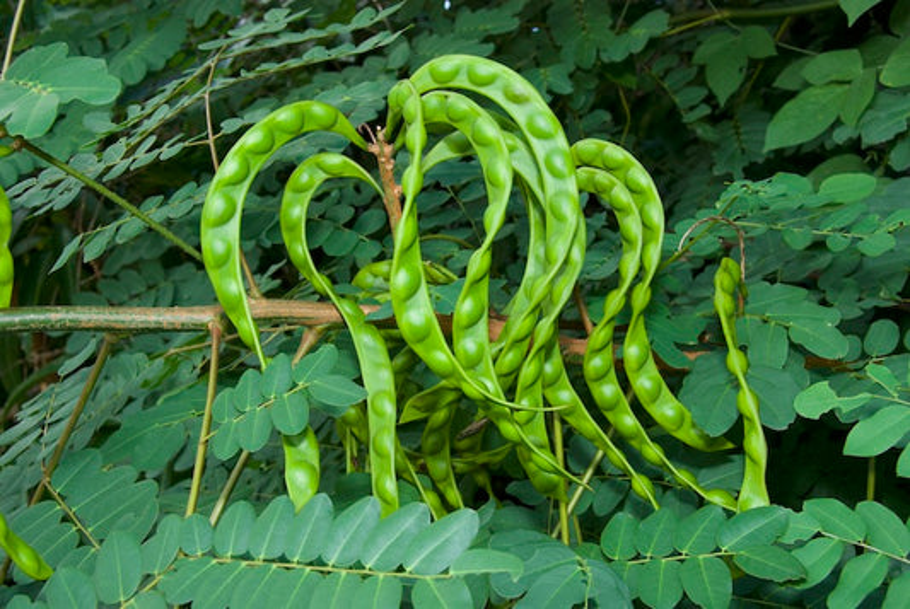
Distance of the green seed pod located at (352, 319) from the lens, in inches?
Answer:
That's 28.3 inches.
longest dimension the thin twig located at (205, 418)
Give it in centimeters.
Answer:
9.6 centimeters end to end.
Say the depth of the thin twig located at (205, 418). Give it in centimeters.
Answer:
Close to 70.8 centimeters.
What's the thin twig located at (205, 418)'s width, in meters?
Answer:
Just about 0.004 meters.
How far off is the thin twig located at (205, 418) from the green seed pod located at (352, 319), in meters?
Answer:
Around 0.085 meters.
